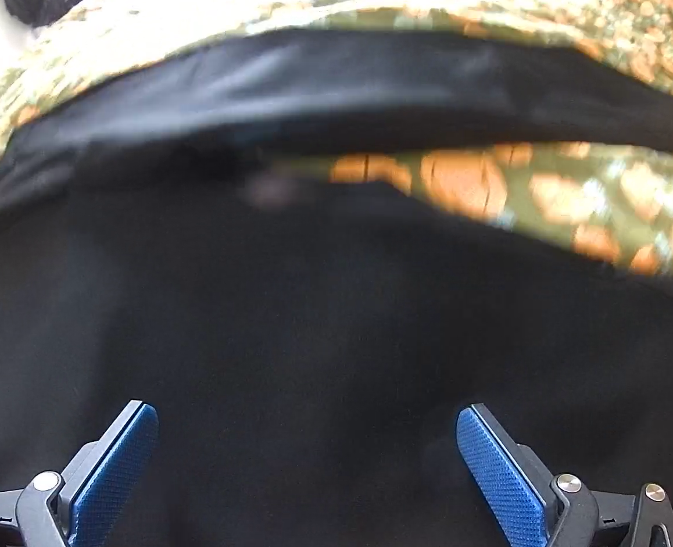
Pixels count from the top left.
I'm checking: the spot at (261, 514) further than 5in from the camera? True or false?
False
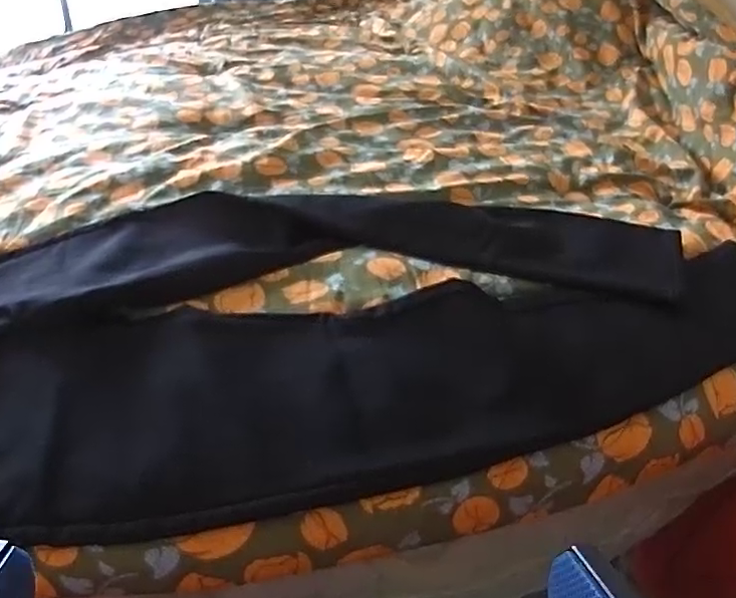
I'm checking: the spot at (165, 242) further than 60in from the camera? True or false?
False
